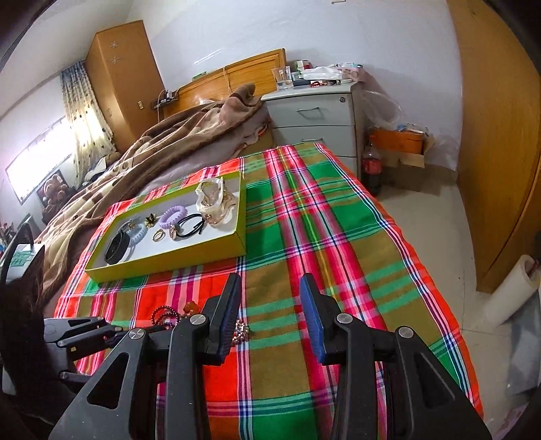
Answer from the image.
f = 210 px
1. Tell me the distance between the surface at (115,267) and the surface at (445,214). Measure in centimetres.
121.7
2. Tell me the distance between the surface at (344,301) and the surface at (386,317). Measure in centimetres.
4.0
3. Tell me the distance between the surface at (93,215) and the surface at (148,308). Measure in centimetres.
56.9
4. What distance separates the surface at (445,214) from the camera in centimetres?
75.9
5. Tell me which of the surface at (148,308) and the surface at (386,317) sits nearer to the lens.
surface at (386,317)
6. Say which is nearer to the lens: the surface at (115,267) or the surface at (93,215).
surface at (115,267)
